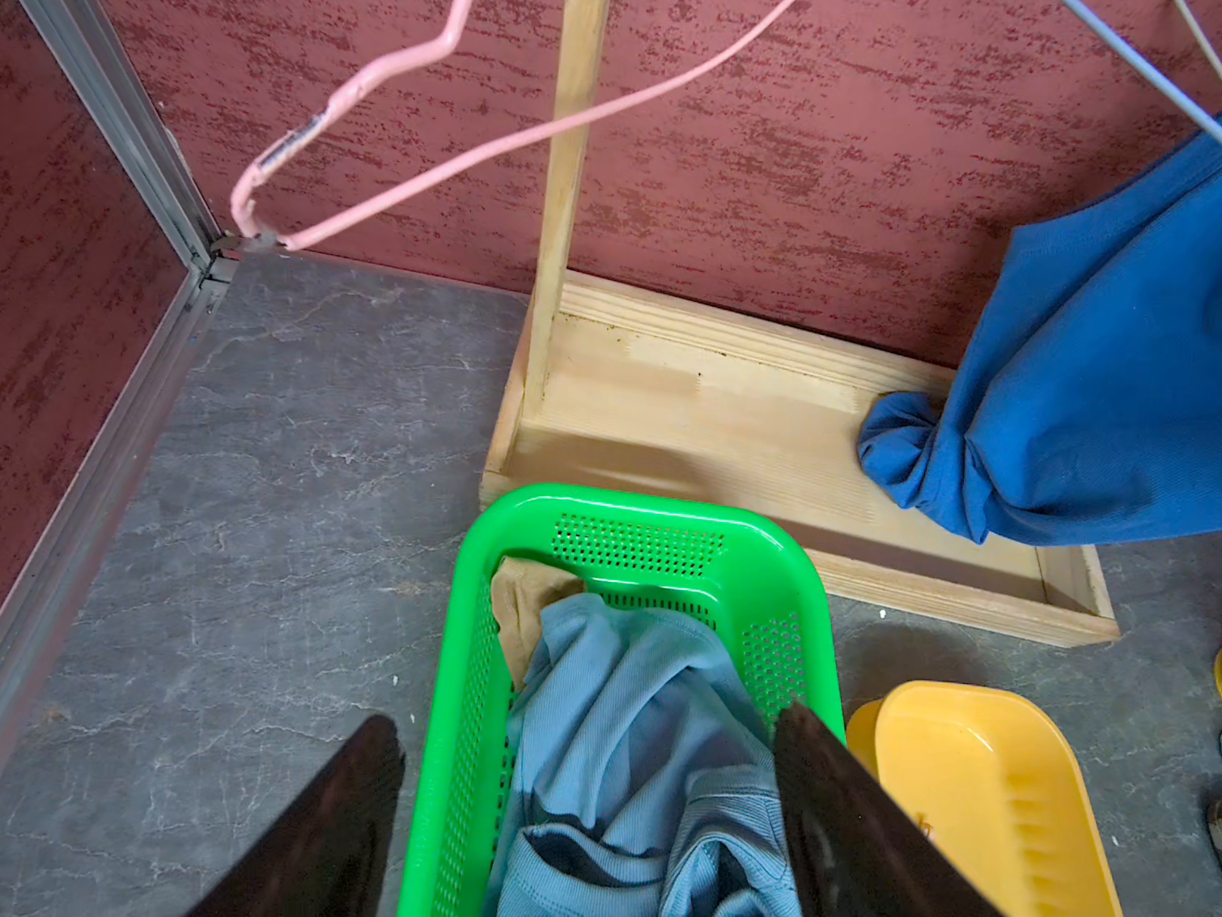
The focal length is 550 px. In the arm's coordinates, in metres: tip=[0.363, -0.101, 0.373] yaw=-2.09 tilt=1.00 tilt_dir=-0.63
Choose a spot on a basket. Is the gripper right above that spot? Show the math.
Basket: pixel (704, 561)
Spot straight below the gripper: (506, 754)
Offset right in the image: about 0.151 m
Offset up in the image: about 0.130 m
Image right, in the arm's axes = (cos(yaw), sin(yaw)) = (cos(-2.09), sin(-2.09)) = (-0.496, -0.868)
Image up, in the arm's axes = (-sin(yaw), cos(yaw)) = (0.868, -0.496)
Move = offset right * image right + offset up * image up = 0.151 * (-0.496, -0.868) + 0.130 * (0.868, -0.496) = (0.038, -0.196) m
New position = tip + move = (0.363, -0.101) + (0.038, -0.196) = (0.401, -0.297) m
Distance to move = sqrt(0.038^2 + (-0.196)^2) = 0.200 m
Lined up (within 0.02 m)? 0.200 >= 0.02, so no
